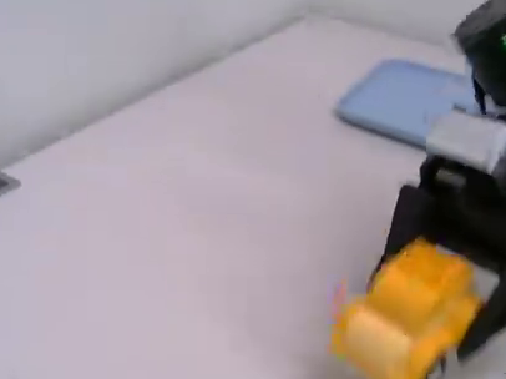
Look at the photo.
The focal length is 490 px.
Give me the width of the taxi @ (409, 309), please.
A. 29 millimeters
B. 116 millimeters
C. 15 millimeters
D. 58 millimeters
D

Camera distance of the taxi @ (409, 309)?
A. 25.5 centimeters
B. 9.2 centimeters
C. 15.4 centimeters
A

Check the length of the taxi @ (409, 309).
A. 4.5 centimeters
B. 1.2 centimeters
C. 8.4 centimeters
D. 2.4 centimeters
C

